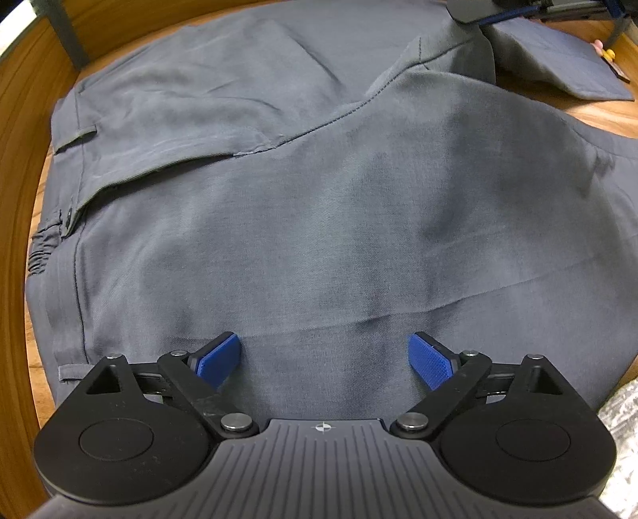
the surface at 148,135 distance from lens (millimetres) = 175
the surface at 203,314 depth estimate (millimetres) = 143
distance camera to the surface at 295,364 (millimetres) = 141
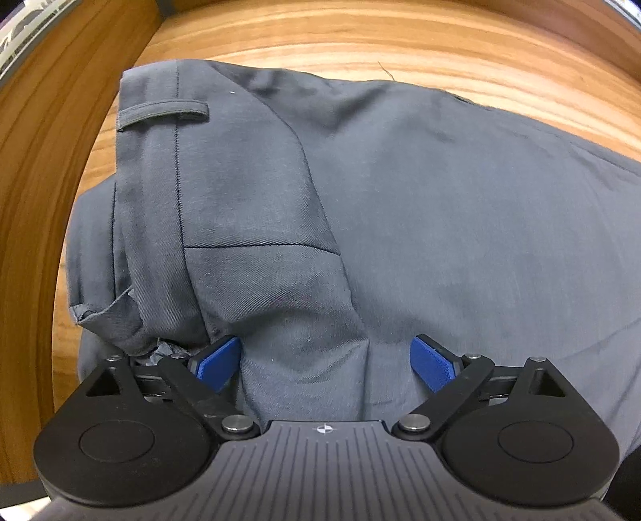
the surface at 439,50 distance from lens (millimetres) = 227
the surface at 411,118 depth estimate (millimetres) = 190
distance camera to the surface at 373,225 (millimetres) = 171
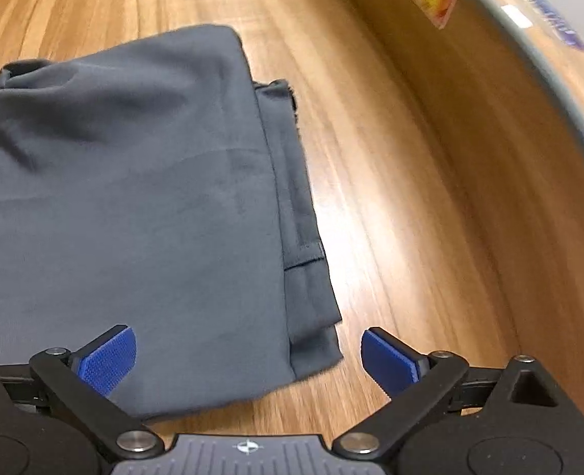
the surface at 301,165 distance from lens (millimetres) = 249
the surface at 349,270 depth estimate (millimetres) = 239
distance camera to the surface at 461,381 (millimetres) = 80
